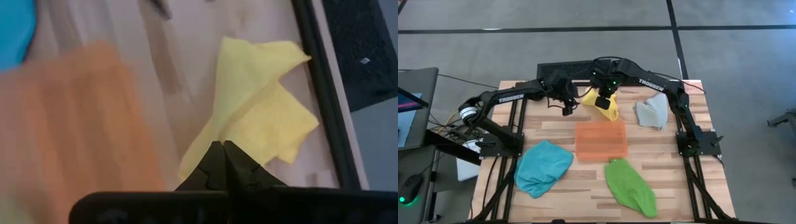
When you look at this photo, can you tell me which of the two, the surface at (224, 23) or the surface at (363, 105), is positioned farther away from the camera that took it? Answer in a sentence.
Answer:
The surface at (363, 105) is the more distant one.
Between the surface at (374, 99) and the surface at (174, 118), which is at greater depth? Answer in a sentence.
Answer:
I'd go with the surface at (374, 99).
Range to the surface at (63, 164)? Roughly is fine. Answer in a sentence.
Answer:
The camera is 30 centimeters from the surface at (63, 164).
Let me know the depth of the surface at (330, 99). Roughly is fine. Tell me briefly.
Answer:
Estimated at 30 centimeters.
What's the camera's distance to the surface at (82, 143)? Roughly is fine. Tell me briefly.
Answer:
Somewhere near 30 centimeters.
The surface at (82, 143) and the surface at (174, 118): distance? Roughly is fine. Tell me briefly.
Answer:
roughly 14 centimeters
